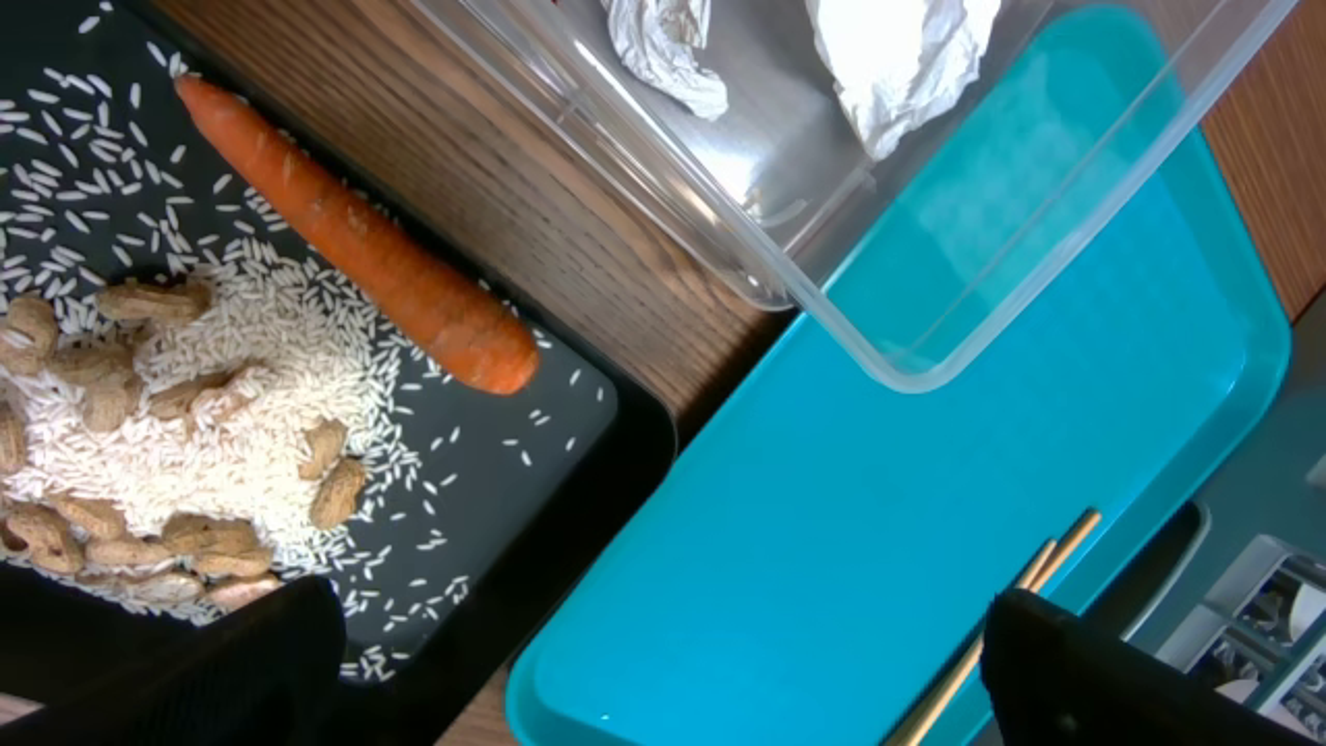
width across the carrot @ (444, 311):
21 mm
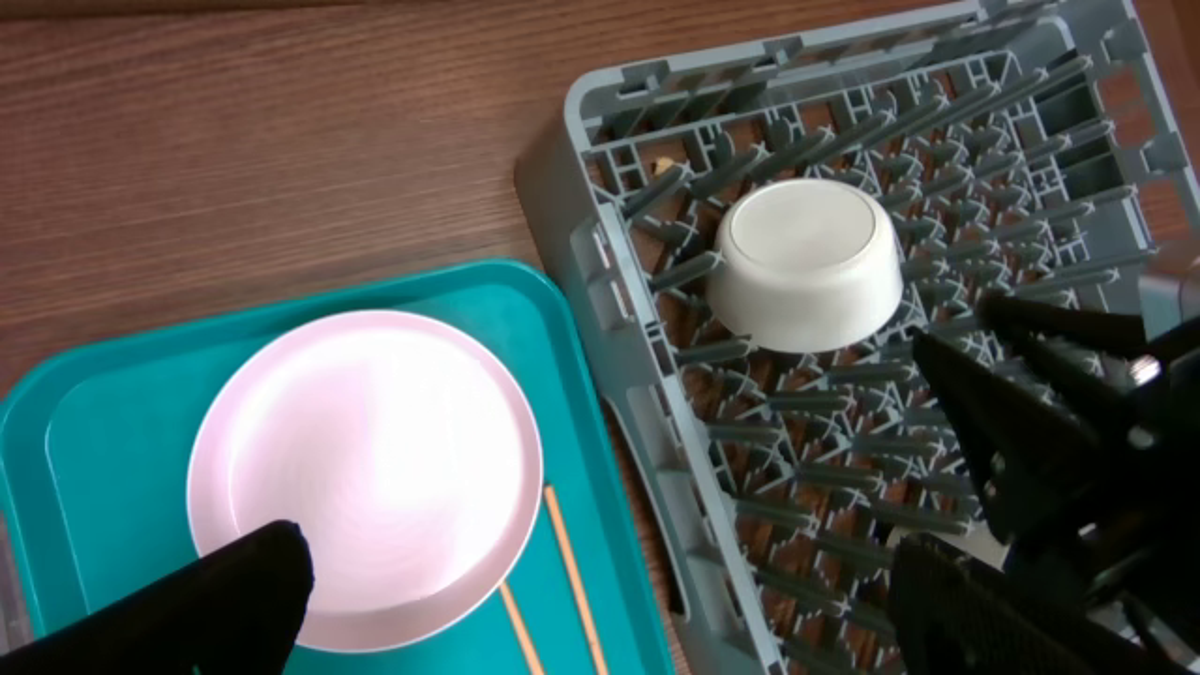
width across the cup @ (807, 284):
101 mm
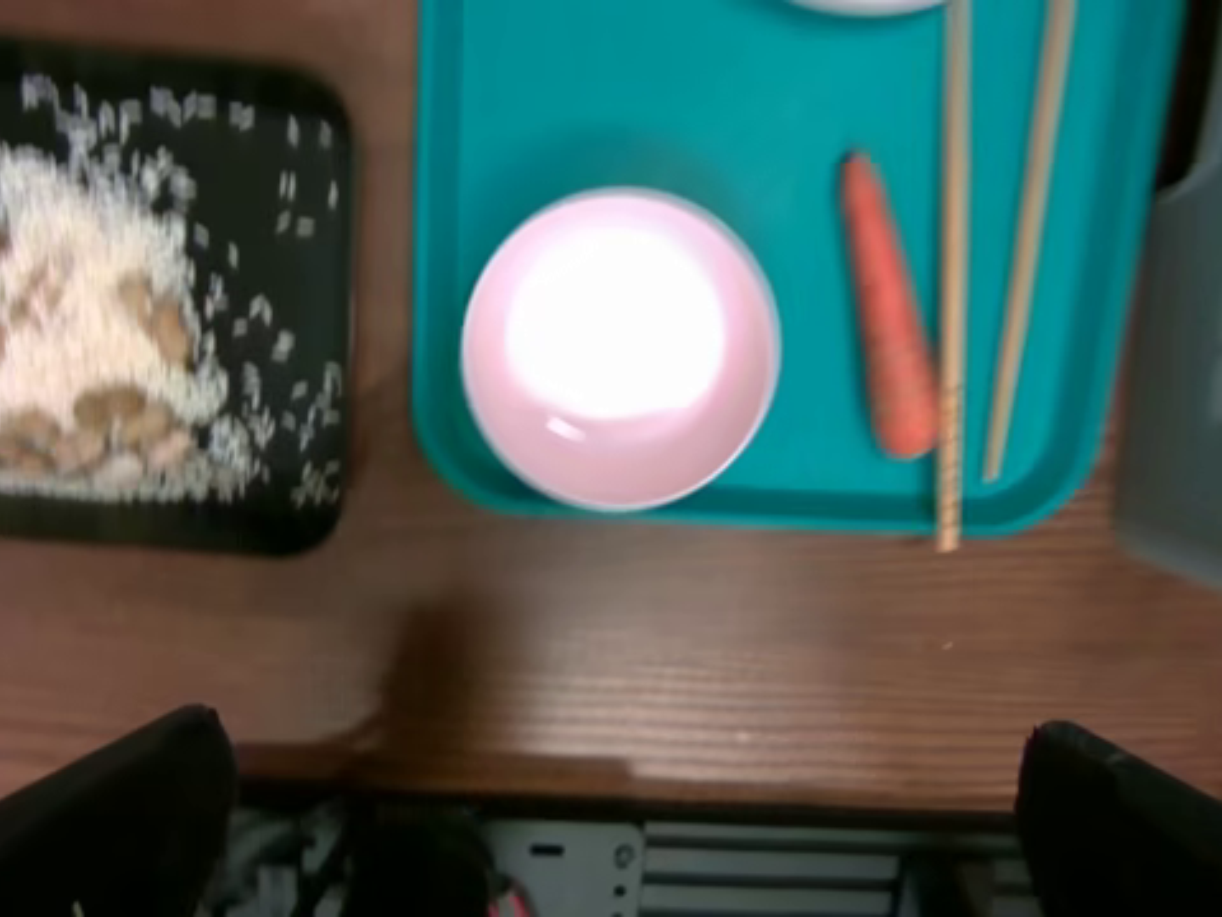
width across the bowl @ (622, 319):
119 mm
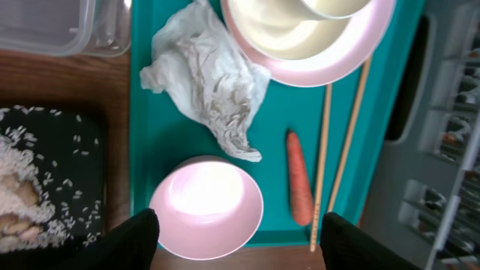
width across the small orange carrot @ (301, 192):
22 mm
